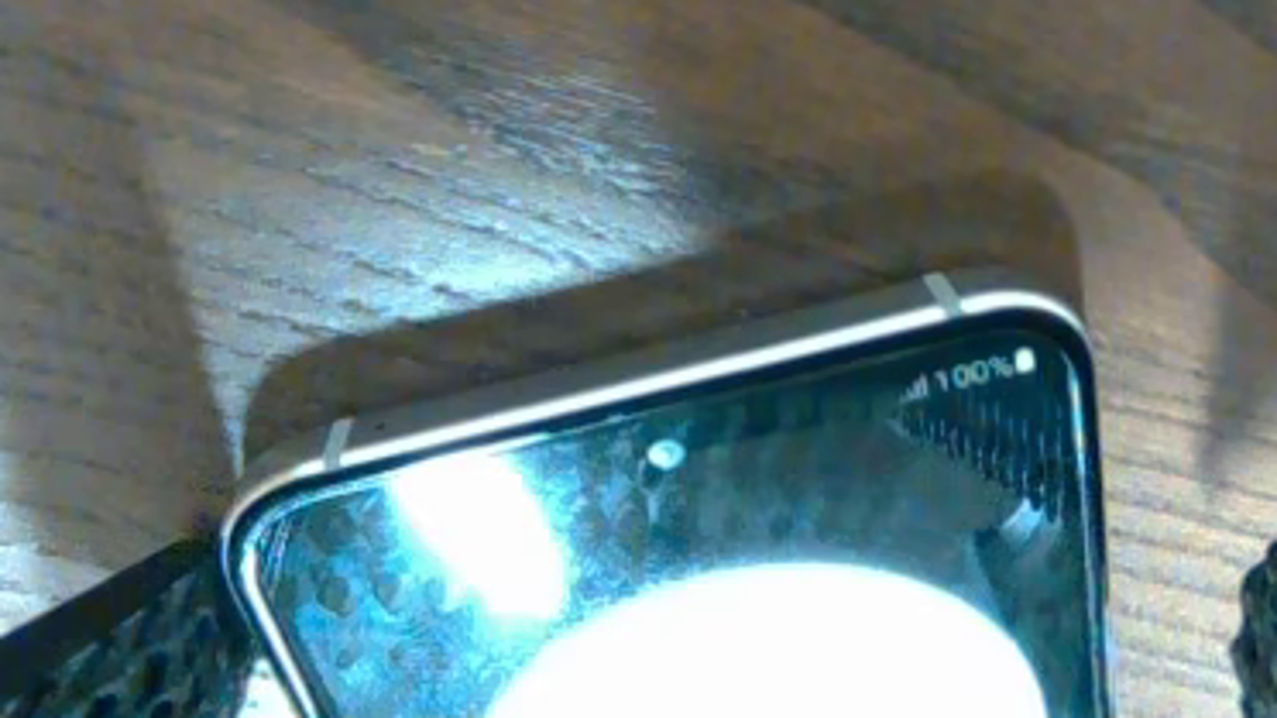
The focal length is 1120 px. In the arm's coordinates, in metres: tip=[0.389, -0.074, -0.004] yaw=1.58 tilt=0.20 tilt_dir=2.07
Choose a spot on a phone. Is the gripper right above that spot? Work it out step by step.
Phone: pixel (684, 585)
Spot straight below the gripper: (738, 608)
Error right in the picture ≈ -0.005 m
Error up in the picture ≈ 0.002 m
Picture right, in the arm's axes = (cos(yaw), sin(yaw)) = (cos(1.58), sin(1.58)) = (-0.009, 1.000)
Picture up, in the arm's axes = (-sin(yaw), cos(yaw)) = (-1.000, -0.009)
Move = error right × picture right + error up × picture up = -0.005 × (-0.009, 1.000) + 0.002 × (-1.000, -0.009) = (-0.002, -0.005) m
Goal = tip + move = (0.389, -0.074) + (-0.002, -0.005) = (0.387, -0.079) m
Length of the move = √((-0.002)² + (-0.005)²) = 0.005 m
Lined up (within 0.02 m)? 0.005 < 0.02, so yes
